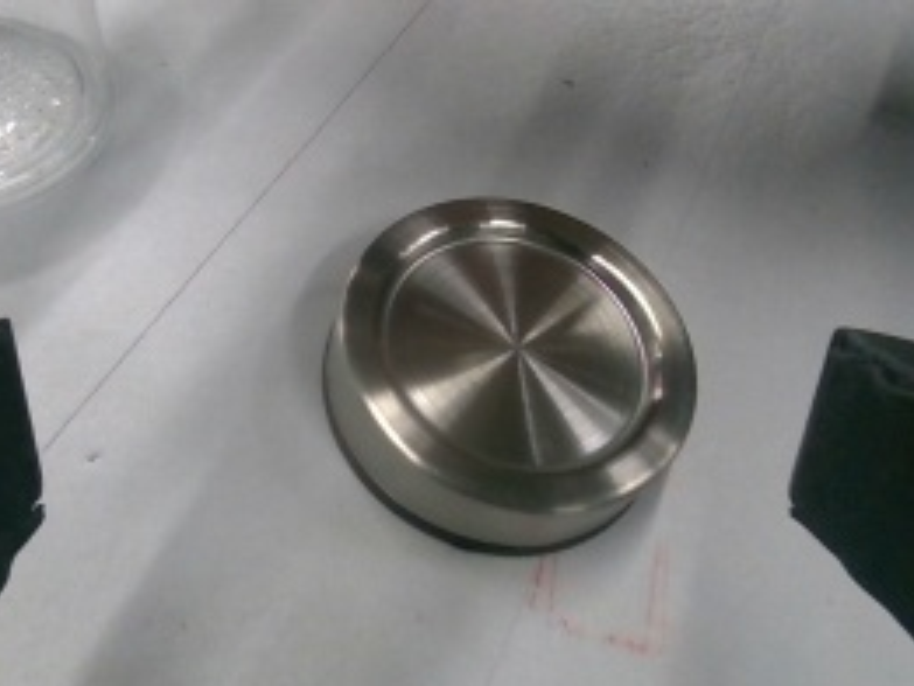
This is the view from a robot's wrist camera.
The lid has a width of 2.7 in.
The lid sits 5.7 in from the camera.
